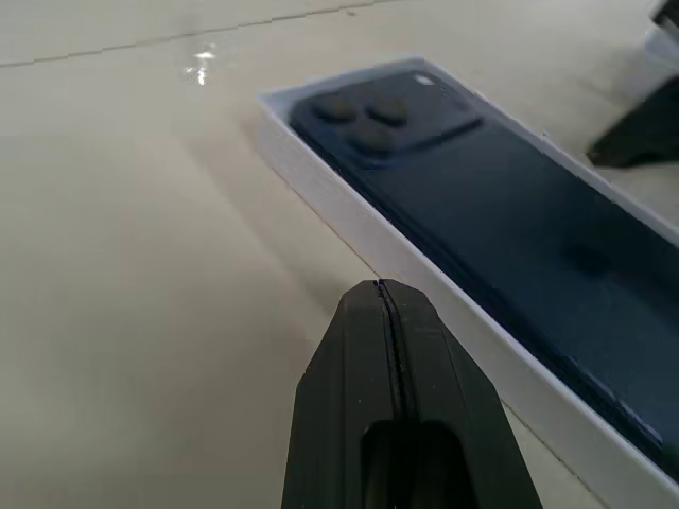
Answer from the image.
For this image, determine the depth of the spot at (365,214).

11.5 cm.

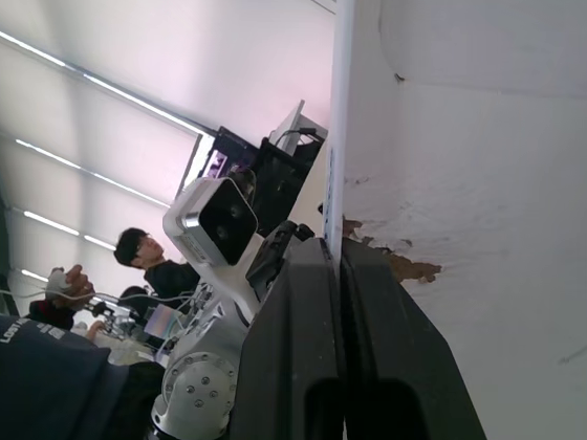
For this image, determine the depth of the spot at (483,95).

12.0 cm.

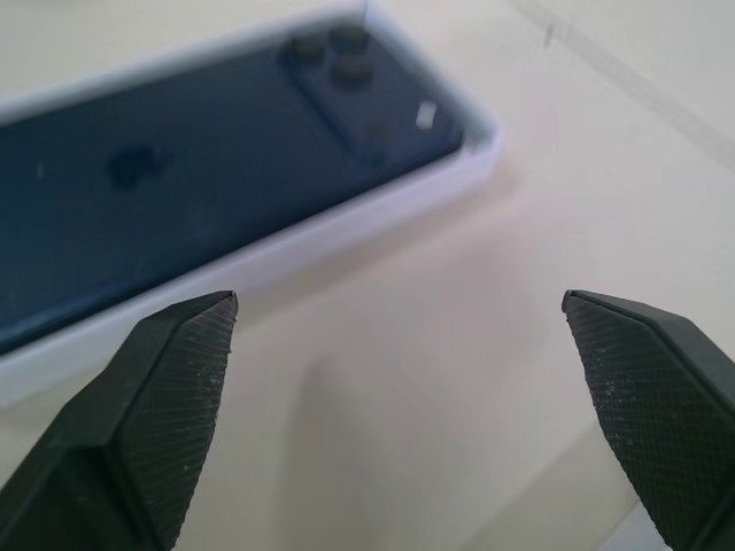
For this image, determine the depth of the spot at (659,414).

6.9 cm.

